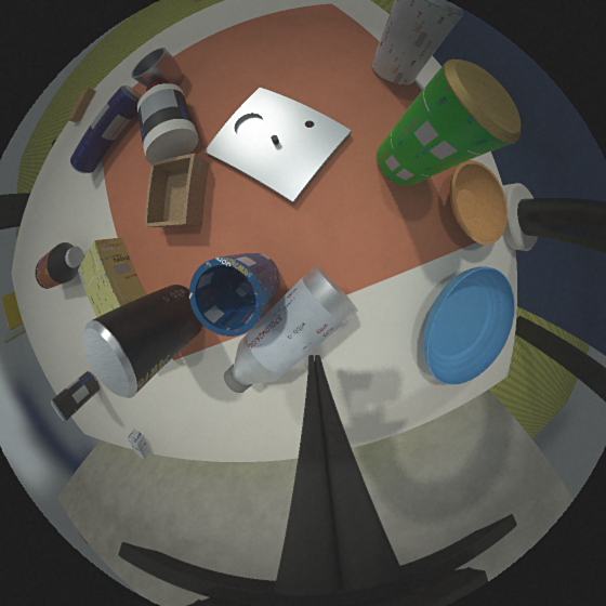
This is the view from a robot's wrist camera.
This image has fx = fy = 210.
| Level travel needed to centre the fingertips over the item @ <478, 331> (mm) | 178 millimetres |
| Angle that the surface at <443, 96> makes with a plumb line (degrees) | 0 degrees |
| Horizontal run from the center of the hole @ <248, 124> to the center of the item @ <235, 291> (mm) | 157 millimetres |
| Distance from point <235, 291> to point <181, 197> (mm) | 120 millimetres |
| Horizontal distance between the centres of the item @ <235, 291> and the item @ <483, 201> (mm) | 246 millimetres |
